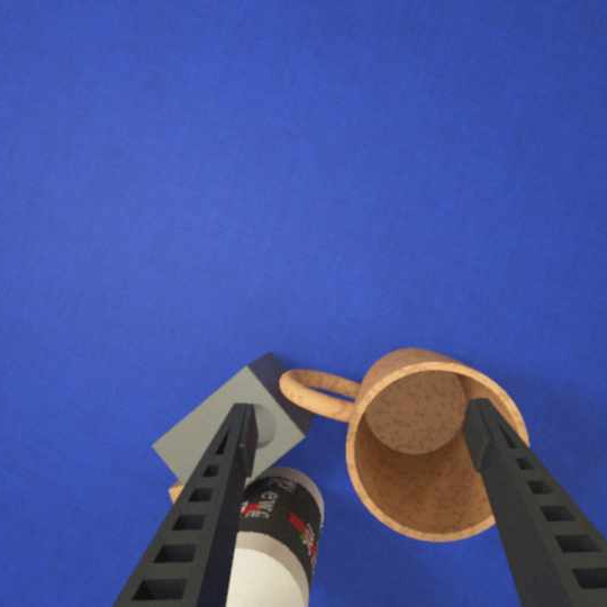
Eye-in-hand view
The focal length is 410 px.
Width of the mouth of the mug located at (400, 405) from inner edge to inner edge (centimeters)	7.4 cm
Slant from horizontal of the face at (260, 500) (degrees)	90 degrees
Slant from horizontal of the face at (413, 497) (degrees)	87 degrees
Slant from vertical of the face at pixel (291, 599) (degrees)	32 degrees
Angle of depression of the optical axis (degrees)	82 degrees
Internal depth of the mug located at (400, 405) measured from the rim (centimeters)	8.2 cm
